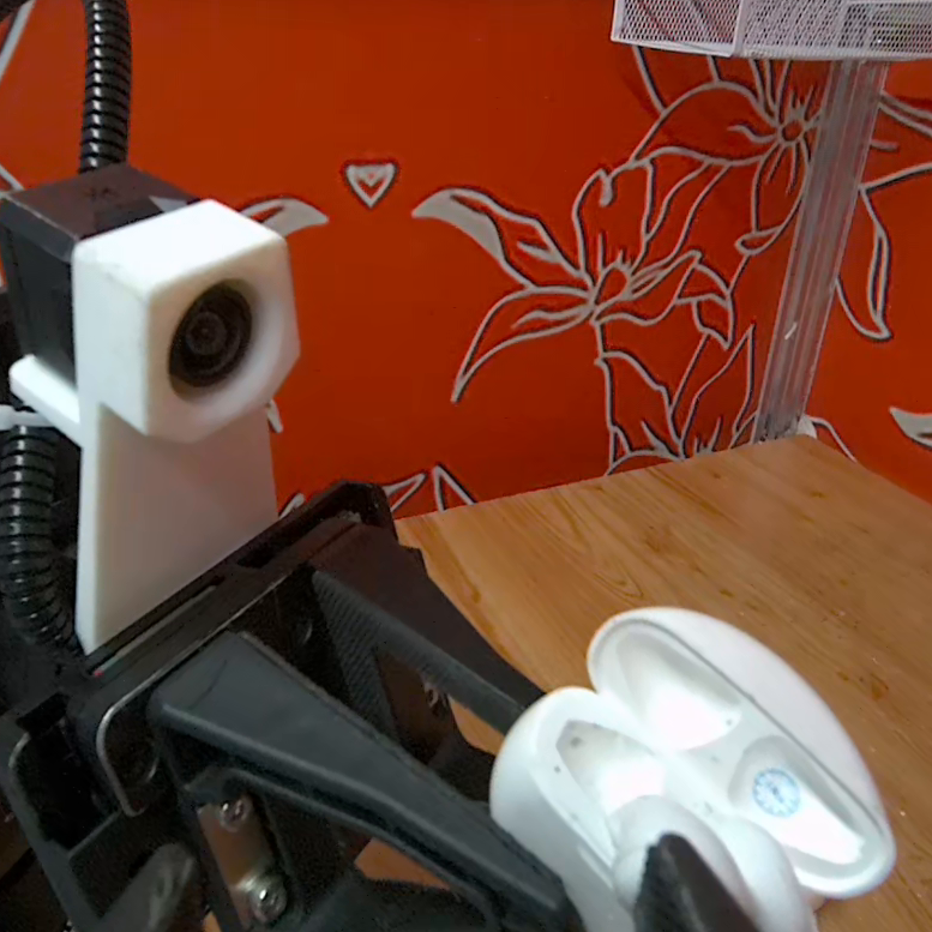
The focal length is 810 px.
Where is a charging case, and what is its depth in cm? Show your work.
Position in the image: (702, 747)
Edge pixels: (570, 893), (837, 721)
Apparent span = √((837 − 570)² + (893 − 721)²) = 318 px
Actual span ≈ 4.5 cm
Distance = focal length × actual span / apparent span = 810 × 4.5 / 318 = 11.5 cm
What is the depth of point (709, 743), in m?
0.121
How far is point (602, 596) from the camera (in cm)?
60.5
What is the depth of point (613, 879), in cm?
10.8
